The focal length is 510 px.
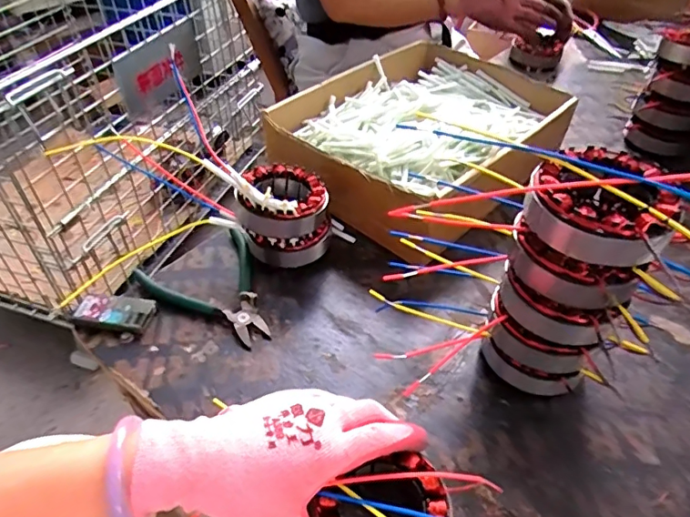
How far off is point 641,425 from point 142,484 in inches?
14.42

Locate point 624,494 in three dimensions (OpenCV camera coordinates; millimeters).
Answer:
(201, 169, 365)

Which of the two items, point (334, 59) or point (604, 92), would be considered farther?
point (334, 59)

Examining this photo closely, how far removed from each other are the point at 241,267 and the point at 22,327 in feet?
2.95

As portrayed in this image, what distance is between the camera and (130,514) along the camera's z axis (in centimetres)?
27.7

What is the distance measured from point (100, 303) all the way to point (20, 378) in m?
0.86

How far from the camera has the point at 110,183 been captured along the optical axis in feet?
3.12

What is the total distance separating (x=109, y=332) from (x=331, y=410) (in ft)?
0.80

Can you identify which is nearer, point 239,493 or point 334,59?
point 239,493

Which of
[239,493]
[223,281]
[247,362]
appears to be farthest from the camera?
[223,281]

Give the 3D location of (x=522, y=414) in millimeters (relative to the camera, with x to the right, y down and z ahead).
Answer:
(142, 126, 410)

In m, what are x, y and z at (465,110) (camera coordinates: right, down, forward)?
(0.141, -0.172, 0.593)

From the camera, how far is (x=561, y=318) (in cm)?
34.8

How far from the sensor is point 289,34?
3.603 ft

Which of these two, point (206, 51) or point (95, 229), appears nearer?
point (95, 229)

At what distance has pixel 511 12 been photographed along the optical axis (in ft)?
2.59

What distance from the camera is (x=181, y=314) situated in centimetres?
47.8

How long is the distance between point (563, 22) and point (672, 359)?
637 mm

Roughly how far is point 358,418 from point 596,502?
187 mm

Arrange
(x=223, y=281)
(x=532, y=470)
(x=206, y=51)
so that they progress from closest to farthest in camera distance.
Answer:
(x=532, y=470), (x=223, y=281), (x=206, y=51)

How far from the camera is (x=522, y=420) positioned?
40.6cm

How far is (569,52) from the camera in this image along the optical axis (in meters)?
0.92

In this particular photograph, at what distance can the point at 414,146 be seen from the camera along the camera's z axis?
53.9 centimetres
